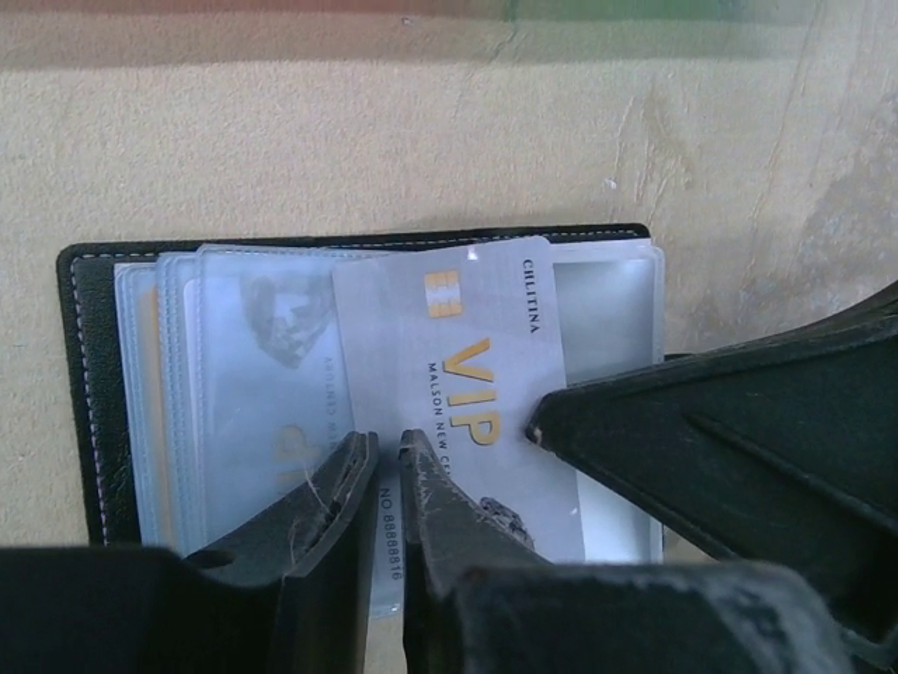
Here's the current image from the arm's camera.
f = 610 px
can u tell if the card holder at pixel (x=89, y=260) is left or right of gripper Answer: Left
Tell me whether the jaws would still fall short of the card holder once pushed 2 inches along their axis. Answer: No
